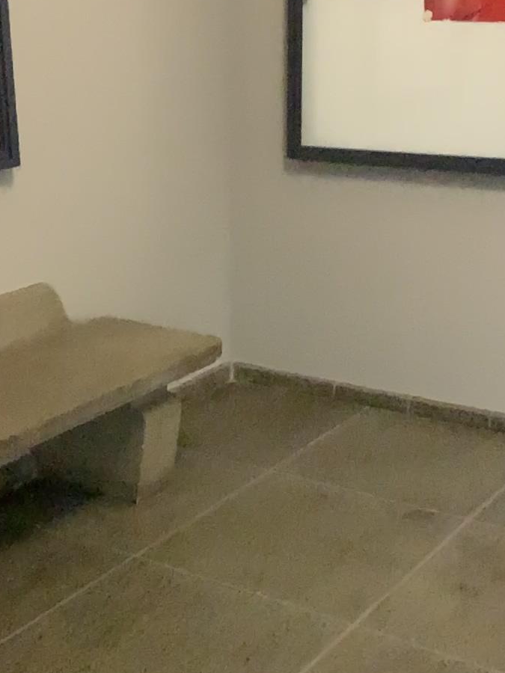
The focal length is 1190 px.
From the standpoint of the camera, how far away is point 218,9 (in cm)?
419

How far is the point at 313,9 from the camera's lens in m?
4.07

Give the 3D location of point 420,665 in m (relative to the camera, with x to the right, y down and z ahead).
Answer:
(0.38, 0.75, 2.68)

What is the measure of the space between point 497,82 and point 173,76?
111 cm

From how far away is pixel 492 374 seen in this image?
4.04 meters

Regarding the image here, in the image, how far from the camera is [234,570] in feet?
10.2

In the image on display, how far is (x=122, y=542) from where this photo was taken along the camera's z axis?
10.7 ft

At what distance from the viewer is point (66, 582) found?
3.07m

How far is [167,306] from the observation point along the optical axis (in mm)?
4295

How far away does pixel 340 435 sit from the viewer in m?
4.03

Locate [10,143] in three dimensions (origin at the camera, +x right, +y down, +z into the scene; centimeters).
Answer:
(-69, -55, 340)

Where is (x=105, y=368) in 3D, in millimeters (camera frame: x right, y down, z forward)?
(-417, 92, 3367)

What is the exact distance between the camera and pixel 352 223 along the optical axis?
4.20 metres
